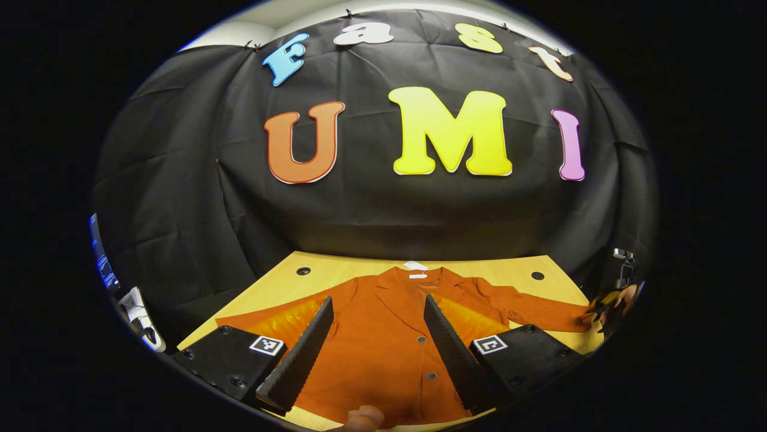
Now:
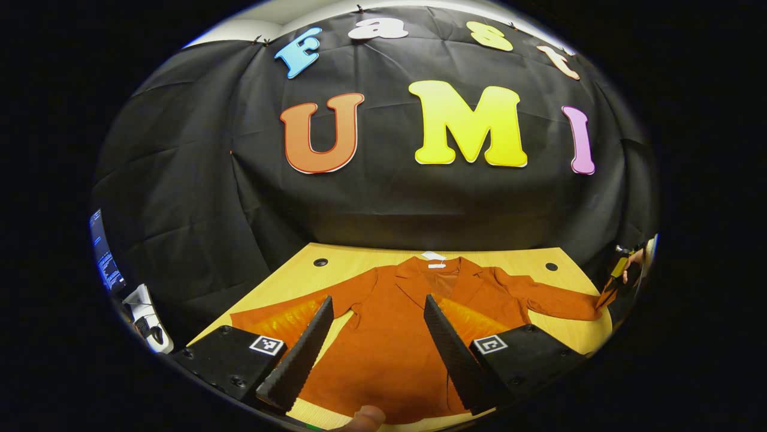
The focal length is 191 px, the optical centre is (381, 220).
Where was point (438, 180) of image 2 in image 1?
[418, 190]
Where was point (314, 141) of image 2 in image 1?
[296, 151]
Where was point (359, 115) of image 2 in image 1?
[339, 124]
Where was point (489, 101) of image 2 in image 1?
[473, 107]
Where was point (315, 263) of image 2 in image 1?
[298, 271]
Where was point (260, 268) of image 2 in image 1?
[245, 275]
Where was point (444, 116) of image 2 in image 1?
[425, 124]
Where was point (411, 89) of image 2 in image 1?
[391, 96]
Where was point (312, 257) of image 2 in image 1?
[295, 265]
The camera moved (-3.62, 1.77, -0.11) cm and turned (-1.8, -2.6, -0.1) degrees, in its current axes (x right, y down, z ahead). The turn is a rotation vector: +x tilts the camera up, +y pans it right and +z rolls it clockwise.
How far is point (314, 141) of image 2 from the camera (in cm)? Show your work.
Same point in image 1: (296, 151)
Lens distortion: too large to triangulate
Estimated depth ≈ 56.4 cm
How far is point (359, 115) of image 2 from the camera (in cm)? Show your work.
Same point in image 1: (339, 124)
Lens distortion: too large to triangulate
Estimated depth ≈ 50.8 cm
